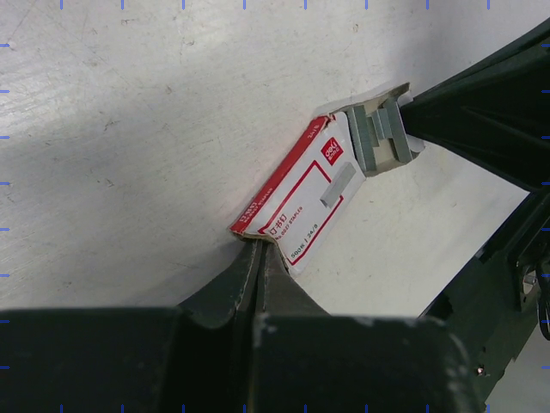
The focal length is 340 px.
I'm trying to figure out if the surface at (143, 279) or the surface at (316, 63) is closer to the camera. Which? surface at (143, 279)
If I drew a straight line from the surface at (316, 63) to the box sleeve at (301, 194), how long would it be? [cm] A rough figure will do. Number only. 6
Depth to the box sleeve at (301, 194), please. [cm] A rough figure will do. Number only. 15
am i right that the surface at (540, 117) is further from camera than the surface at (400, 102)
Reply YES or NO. NO
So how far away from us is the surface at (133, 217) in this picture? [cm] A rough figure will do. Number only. 12
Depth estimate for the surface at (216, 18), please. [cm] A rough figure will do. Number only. 13
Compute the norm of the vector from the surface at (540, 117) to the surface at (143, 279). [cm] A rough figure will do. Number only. 18
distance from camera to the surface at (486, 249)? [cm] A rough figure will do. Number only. 30
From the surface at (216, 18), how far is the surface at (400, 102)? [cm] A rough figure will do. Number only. 11
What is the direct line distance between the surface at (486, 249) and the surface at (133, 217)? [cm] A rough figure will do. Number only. 30
